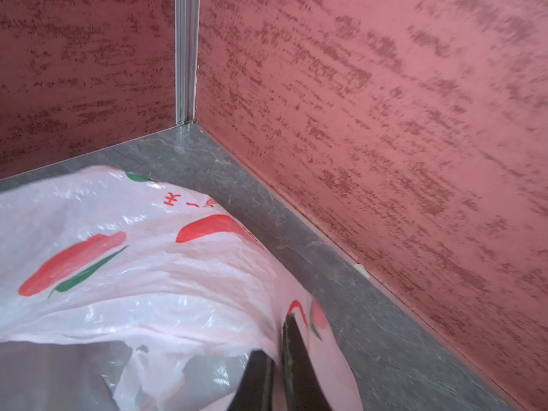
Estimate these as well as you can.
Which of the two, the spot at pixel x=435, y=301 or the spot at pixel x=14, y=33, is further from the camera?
the spot at pixel x=435, y=301

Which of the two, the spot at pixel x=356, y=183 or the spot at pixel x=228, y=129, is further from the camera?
the spot at pixel x=228, y=129

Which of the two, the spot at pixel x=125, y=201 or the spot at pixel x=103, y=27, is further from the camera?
the spot at pixel x=103, y=27

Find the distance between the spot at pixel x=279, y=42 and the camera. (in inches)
~15.3in

